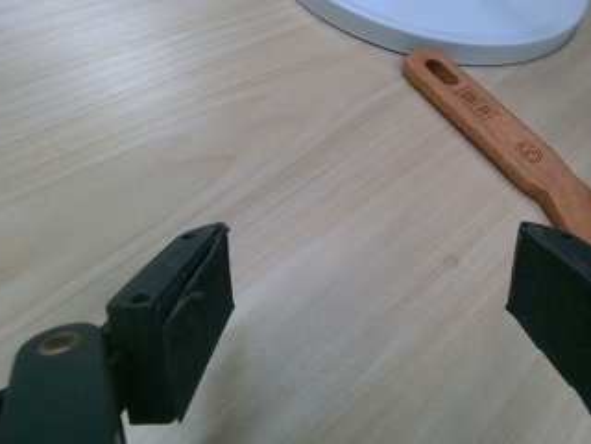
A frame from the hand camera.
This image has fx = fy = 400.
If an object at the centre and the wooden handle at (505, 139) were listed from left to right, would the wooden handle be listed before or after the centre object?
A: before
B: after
B
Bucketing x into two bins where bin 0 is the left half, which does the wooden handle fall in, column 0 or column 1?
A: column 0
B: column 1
B
